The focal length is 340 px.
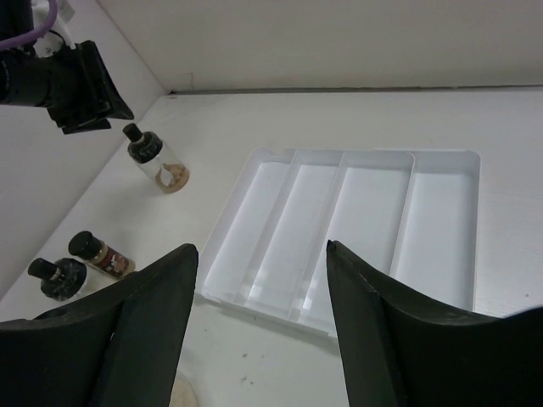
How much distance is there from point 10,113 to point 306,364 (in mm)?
686

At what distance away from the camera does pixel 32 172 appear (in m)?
0.671

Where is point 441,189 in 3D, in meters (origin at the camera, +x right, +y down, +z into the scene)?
(0.227, -0.022, 0.449)

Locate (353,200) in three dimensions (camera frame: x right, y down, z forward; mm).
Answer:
(116, -8, 486)

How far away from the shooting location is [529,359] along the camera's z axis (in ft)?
0.116

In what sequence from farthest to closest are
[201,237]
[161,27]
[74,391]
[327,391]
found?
[161,27] → [201,237] → [327,391] → [74,391]

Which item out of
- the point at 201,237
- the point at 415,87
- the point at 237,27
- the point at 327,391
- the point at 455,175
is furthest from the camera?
the point at 237,27

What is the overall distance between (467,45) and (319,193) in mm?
319

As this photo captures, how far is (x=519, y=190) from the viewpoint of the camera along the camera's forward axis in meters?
0.415

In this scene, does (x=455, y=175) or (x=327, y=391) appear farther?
(x=455, y=175)

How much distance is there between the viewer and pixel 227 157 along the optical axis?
2.114 feet

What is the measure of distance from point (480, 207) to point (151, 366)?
0.442 meters

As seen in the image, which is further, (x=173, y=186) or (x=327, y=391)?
(x=173, y=186)

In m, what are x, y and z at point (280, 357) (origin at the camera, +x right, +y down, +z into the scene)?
(0.009, 0.182, 0.401)

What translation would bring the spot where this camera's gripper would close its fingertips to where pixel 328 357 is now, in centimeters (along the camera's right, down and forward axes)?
(6.9, 15.5, 23.4)

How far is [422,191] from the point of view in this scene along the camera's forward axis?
0.458m

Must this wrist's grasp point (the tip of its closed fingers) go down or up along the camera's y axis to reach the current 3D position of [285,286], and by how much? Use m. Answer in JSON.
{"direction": "down", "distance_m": 0.088}

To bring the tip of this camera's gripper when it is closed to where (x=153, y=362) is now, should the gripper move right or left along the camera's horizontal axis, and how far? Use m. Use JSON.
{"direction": "left", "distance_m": 0.029}

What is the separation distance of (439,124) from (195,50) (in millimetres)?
530

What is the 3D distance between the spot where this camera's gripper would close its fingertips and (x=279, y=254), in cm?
33.3

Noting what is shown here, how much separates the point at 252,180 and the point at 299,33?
0.278 metres

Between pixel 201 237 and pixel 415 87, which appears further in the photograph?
pixel 415 87

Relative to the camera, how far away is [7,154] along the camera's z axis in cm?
63.1

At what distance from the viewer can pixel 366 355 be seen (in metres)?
0.087

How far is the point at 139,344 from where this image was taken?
3.39 inches

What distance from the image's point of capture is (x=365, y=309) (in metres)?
0.086

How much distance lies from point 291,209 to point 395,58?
318mm
